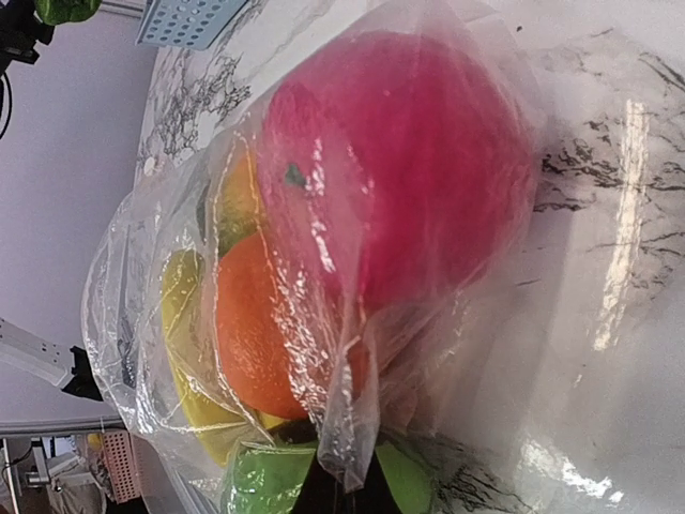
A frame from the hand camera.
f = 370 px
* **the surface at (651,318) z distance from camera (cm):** 7.5
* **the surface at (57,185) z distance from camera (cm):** 63.7
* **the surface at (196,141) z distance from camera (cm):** 35.7
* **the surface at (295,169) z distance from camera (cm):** 8.1
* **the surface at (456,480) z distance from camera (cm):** 12.1
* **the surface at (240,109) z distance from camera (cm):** 27.6
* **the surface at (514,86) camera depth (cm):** 10.9
